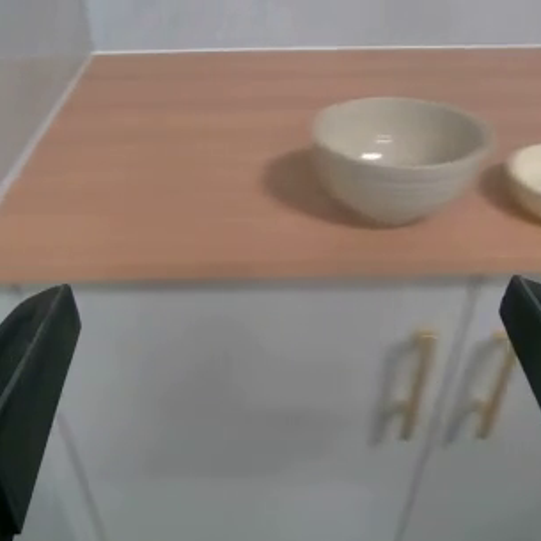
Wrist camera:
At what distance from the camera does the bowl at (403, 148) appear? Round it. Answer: 54 cm.
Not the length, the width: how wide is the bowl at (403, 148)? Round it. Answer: 13 cm.
